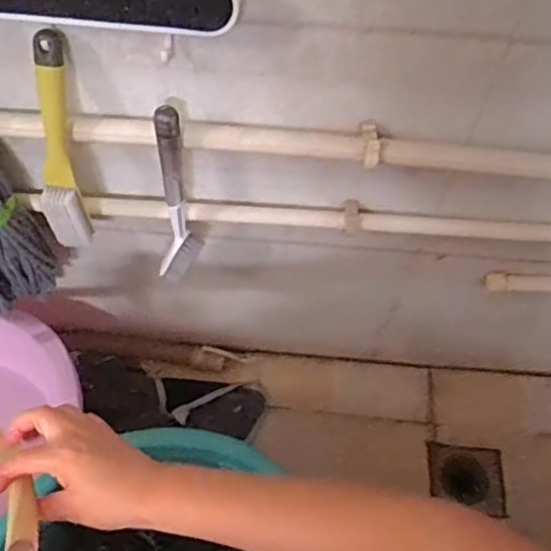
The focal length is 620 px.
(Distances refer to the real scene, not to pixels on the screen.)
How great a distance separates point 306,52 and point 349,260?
0.33m

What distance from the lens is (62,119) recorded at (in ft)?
1.89

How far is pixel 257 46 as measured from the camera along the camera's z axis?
0.56m

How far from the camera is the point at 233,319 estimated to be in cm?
95.5

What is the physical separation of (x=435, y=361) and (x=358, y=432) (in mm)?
173

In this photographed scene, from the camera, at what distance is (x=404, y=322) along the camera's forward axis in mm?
963

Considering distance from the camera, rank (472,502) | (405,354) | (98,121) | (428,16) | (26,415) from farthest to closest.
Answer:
(405,354) > (472,502) > (98,121) > (428,16) > (26,415)

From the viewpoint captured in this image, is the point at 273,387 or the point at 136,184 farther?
the point at 273,387

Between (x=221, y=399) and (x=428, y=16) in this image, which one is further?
(x=221, y=399)

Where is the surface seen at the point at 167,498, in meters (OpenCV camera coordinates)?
(-0.078, 0.161, 0.441)

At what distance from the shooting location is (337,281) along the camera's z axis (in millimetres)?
877

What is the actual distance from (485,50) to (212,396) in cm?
63.0

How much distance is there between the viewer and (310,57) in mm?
562

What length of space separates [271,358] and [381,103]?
0.49 metres

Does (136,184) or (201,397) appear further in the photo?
(201,397)

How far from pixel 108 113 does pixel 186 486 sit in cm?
37.4

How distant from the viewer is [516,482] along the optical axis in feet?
3.19

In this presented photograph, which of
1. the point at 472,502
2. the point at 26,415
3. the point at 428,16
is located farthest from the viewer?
the point at 472,502

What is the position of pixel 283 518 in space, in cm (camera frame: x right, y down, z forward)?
(0.5, 16.4, 41.5)

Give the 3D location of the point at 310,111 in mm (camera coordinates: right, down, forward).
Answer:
(33, -160, 617)

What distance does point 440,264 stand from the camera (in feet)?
2.74

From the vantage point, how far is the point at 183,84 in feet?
1.97

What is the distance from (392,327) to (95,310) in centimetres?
46.7
